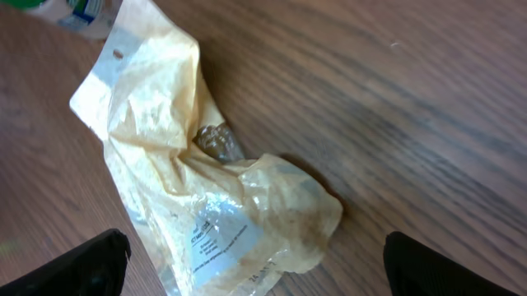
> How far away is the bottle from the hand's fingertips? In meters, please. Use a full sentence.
The gap between the jaw tips and the bottle is about 0.237 metres.
